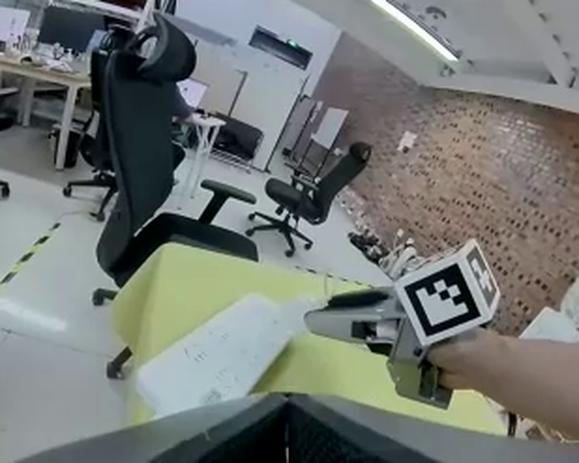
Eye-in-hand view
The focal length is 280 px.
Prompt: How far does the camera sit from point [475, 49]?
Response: approx. 2.88 m

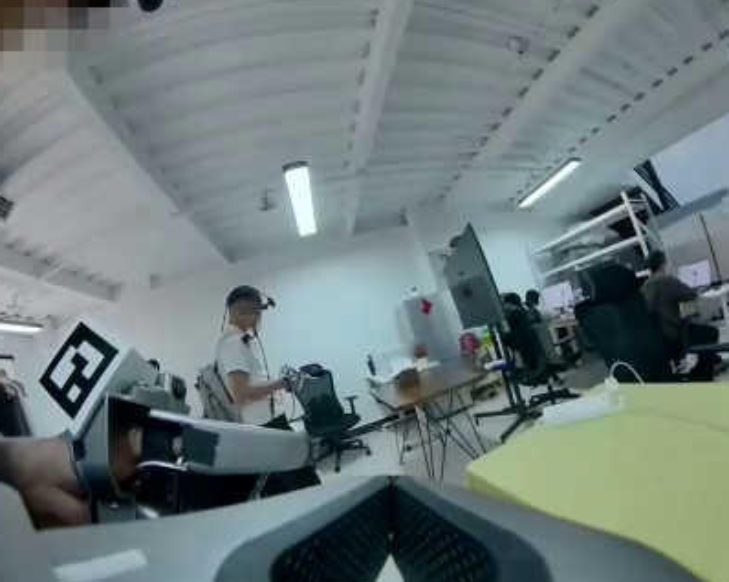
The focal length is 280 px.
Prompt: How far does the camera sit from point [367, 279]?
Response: approx. 3.77 m

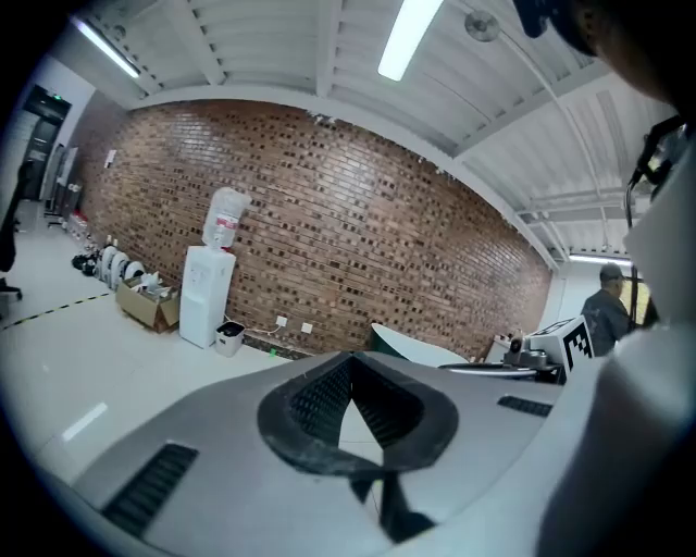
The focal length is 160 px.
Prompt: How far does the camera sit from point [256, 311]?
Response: approx. 1.40 m

